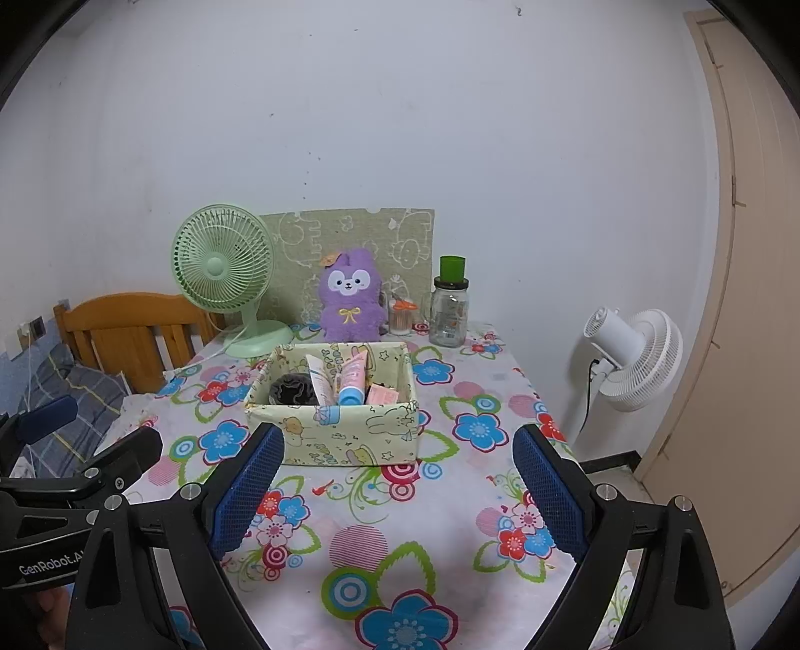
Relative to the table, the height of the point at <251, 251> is 227 millimetres.
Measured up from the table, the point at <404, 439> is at 51 millimetres.
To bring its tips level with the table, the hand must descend 206 millimetres.
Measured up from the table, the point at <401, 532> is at 0 millimetres.
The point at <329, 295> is 105 millimetres above the table.
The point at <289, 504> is 0 millimetres above the table.
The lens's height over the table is 296 millimetres.
